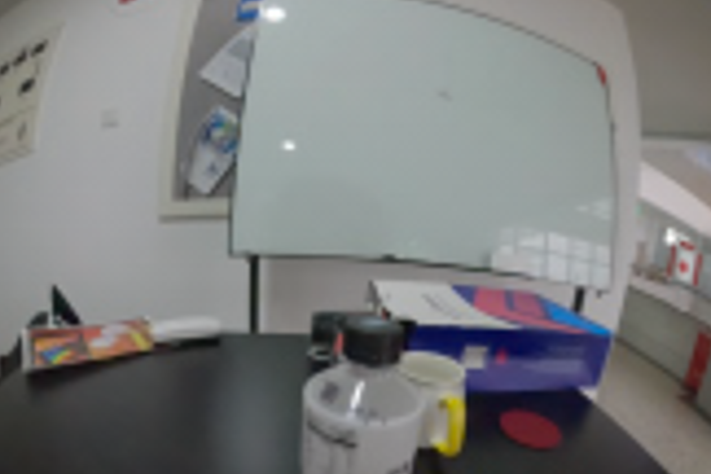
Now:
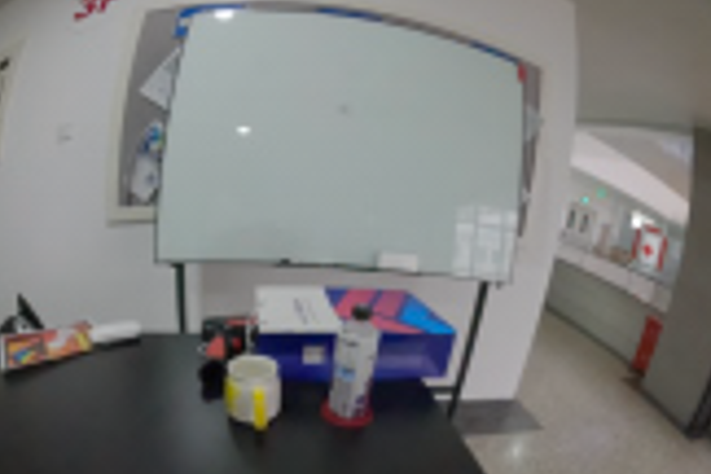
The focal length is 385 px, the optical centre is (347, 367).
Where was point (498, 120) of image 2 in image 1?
[587, 120]
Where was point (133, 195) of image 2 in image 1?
[192, 187]
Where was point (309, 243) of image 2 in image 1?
[413, 238]
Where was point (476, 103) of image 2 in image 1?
[566, 101]
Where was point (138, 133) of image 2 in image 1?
[198, 120]
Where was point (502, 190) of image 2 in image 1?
[595, 192]
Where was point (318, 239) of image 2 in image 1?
[422, 234]
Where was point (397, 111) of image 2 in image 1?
[496, 102]
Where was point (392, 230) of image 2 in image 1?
[500, 228]
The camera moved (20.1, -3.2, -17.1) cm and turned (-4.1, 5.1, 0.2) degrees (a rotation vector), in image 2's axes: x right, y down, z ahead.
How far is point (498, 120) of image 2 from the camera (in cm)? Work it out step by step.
Same point in image 1: (587, 120)
Lens distortion: too large to triangulate
Depth ≈ 106.7 cm
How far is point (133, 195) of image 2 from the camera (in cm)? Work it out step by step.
Same point in image 1: (192, 187)
Lens distortion: too large to triangulate
Depth ≈ 127.2 cm
